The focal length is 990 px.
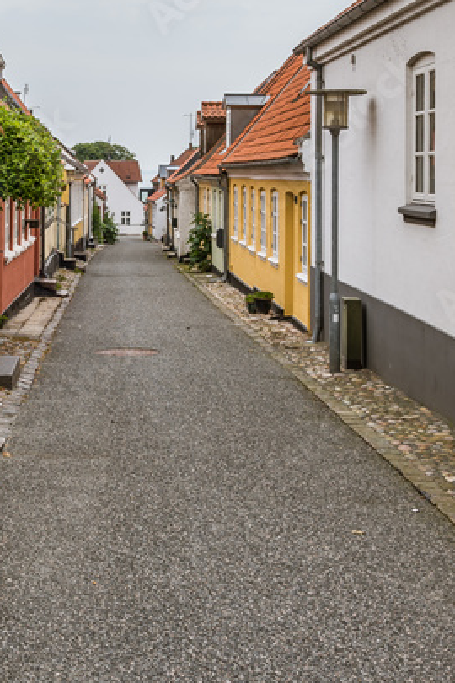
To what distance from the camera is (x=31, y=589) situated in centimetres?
494

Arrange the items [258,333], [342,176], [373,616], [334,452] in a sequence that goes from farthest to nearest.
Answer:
[258,333] > [342,176] > [334,452] > [373,616]

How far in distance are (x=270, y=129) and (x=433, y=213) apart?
33.2ft

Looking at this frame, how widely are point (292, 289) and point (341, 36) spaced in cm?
520

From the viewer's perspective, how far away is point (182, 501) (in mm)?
6497

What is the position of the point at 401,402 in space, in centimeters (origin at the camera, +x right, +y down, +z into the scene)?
(163, 54, 976)

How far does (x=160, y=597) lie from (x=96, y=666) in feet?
2.59

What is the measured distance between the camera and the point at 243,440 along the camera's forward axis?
8183 millimetres

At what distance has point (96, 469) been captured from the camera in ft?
23.5

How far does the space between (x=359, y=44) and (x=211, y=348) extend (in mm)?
4405

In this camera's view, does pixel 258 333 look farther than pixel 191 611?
Yes

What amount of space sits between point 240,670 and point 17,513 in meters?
2.32

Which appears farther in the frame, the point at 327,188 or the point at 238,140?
the point at 238,140

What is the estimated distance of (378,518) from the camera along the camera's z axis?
628 cm

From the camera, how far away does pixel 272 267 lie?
1797 cm

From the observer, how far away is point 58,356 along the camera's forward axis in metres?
12.3

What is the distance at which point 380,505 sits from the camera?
21.5 feet

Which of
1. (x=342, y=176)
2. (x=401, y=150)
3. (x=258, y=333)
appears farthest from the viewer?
(x=258, y=333)

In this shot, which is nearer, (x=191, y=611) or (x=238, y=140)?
(x=191, y=611)

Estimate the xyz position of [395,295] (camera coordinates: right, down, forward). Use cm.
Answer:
(170, -50, 1040)

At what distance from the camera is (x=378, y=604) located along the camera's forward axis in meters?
4.97

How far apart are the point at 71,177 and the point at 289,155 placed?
1848cm

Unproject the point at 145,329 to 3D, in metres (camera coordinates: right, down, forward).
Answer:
(-1.27, -0.21, 15.19)
